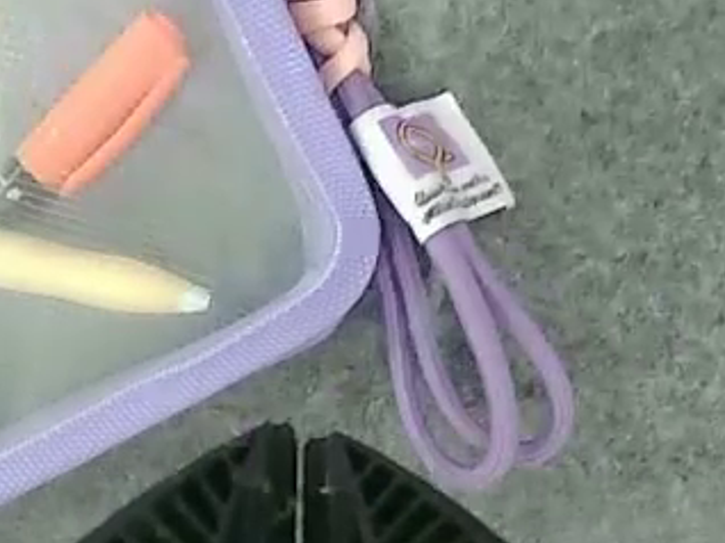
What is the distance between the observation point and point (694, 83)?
229 millimetres

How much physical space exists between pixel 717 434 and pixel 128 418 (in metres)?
0.137

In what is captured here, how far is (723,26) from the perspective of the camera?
227 millimetres

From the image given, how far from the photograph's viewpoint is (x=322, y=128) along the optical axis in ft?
0.692

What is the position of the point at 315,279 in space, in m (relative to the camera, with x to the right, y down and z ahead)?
(-0.010, 0.002, 0.219)

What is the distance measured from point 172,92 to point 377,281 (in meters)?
0.060

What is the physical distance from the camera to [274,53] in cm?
21.1

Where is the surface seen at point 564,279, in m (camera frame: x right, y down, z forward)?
(0.046, 0.002, 0.233)

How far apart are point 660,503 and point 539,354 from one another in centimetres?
5.4

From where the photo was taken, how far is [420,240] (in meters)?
0.210

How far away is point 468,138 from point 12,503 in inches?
5.09

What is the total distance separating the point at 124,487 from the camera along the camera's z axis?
23.2cm

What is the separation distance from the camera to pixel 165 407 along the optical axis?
0.219m

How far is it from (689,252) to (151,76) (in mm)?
126

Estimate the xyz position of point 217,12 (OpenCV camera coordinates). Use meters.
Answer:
(-0.030, -0.054, 0.216)

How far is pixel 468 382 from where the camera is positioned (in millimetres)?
236

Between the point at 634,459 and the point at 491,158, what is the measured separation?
0.266ft

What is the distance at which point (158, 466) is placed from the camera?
0.232 meters
